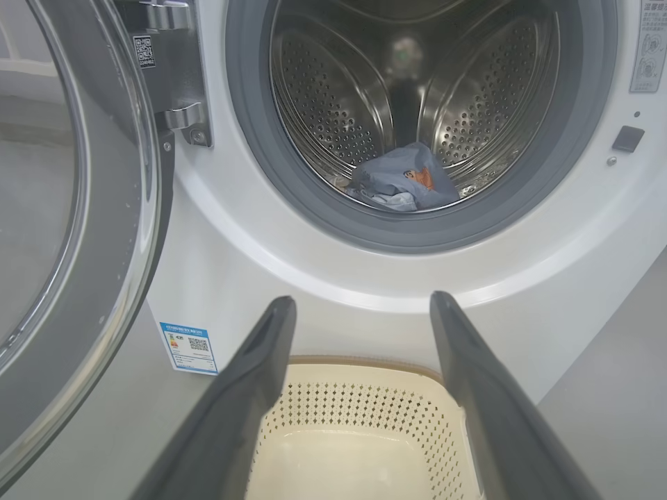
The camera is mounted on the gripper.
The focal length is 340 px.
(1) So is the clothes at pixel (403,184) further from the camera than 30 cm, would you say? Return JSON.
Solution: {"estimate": true}
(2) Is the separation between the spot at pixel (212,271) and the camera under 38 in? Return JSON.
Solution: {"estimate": true}
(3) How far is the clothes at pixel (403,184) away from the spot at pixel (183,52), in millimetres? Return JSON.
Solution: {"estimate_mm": 263}
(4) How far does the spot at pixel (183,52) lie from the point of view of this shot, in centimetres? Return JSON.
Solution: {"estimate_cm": 26.8}
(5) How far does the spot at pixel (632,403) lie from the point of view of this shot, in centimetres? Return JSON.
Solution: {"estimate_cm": 53.3}
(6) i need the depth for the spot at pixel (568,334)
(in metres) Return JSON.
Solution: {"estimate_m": 0.388}
